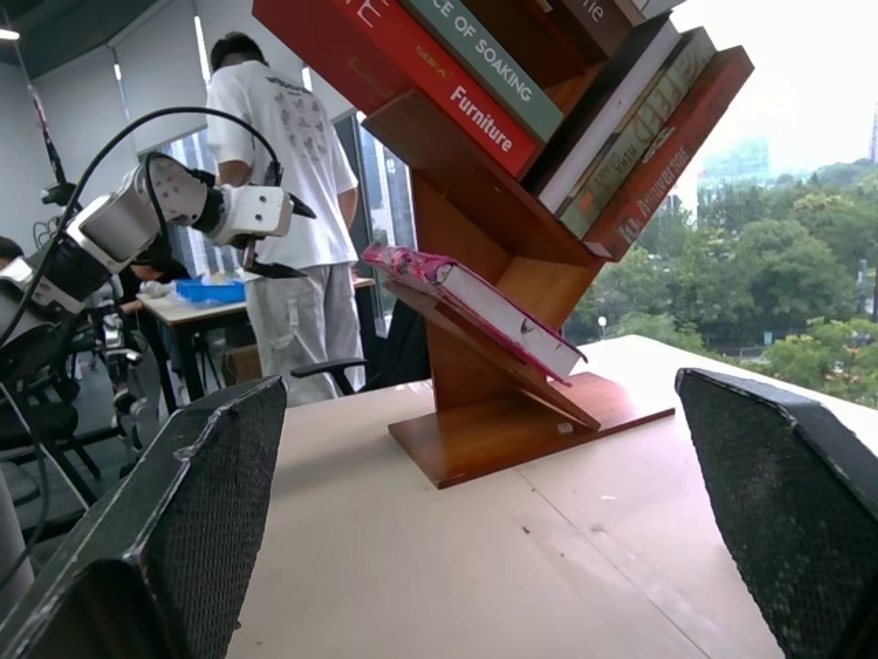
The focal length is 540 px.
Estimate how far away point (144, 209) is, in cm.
47.4
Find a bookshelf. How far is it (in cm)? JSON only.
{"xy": [538, 426], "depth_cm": 59.8}
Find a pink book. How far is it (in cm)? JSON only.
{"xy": [441, 278], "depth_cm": 41.7}
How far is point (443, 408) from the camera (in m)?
0.68
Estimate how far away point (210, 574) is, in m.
0.07
